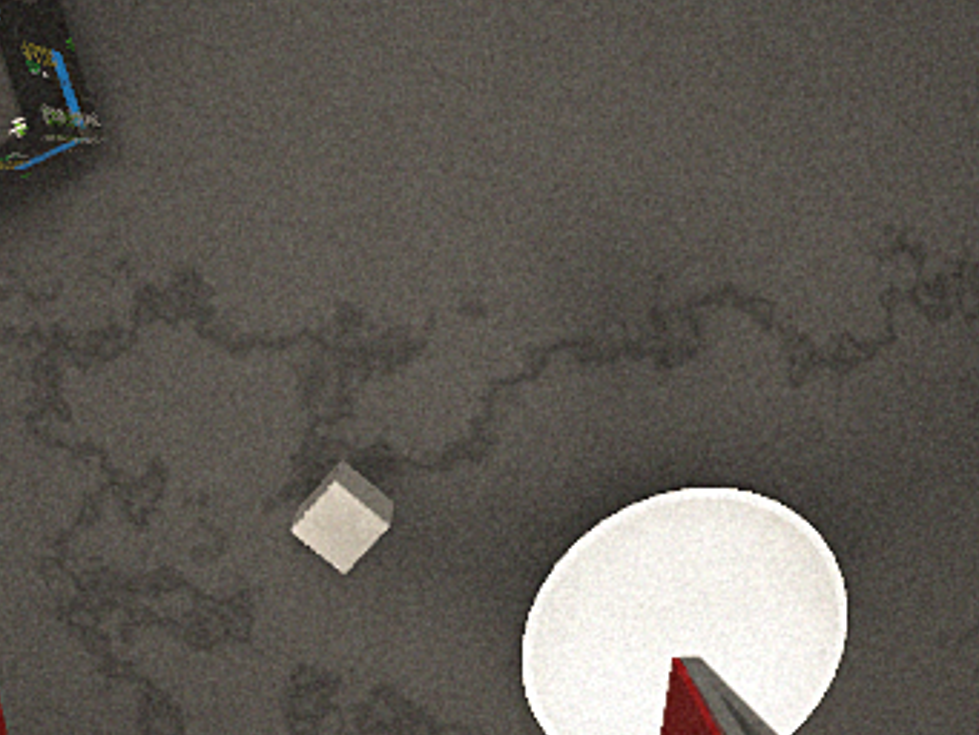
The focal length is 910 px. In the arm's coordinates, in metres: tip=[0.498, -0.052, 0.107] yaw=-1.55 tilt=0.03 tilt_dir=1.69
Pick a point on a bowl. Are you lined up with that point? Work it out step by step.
Bowl: pixel (681, 601)
Where the gripper would land: (390, 401)
Offset right in the image ≈ 0.090 m
Offset up in the image ≈ -0.060 m
Image right, in the arm's axes = (cos(yaw), sin(yaw)) = (cos(-1.55), sin(-1.55)) = (0.021, -1.000)
Image up, in the arm's axes = (-sin(yaw), cos(yaw)) = (1.000, 0.021)
Move = offset right · image right + offset up · image up = 0.090 · (0.021, -1.000) + (-0.060) · (1.000, 0.021) = (-0.058, -0.091) m
Goal = tip + move = (0.498, -0.052) + (-0.058, -0.091) = (0.440, -0.143) m
Length of the move = √((-0.058)² + (-0.091)²) = 0.108 m
Lined up (within 0.02 m)? 0.108 ≥ 0.02, so no
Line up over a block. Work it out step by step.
Block: pixel (343, 518)
Where the gripper would land: (390, 401)
Offset right in the image ≈ -0.012 m
Offset up in the image ≈ -0.028 m
Image right, in the arm's axes = (cos(yaw), sin(yaw)) = (cos(-1.55), sin(-1.55)) = (0.021, -1.000)
Image up, in the arm's axes = (-sin(yaw), cos(yaw)) = (1.000, 0.021)
Move = offset right · image right + offset up · image up = -0.012 · (0.021, -1.000) + (-0.028) · (1.000, 0.021) = (-0.028, 0.011) m
Goal = tip + move = (0.498, -0.052) + (-0.028, 0.011) = (0.470, -0.041) m
Length of the move = √((-0.028)² + 0.011²) = 0.030 m
Lined up before moving (within 0.02 m)? 0.030 ≥ 0.02, so no
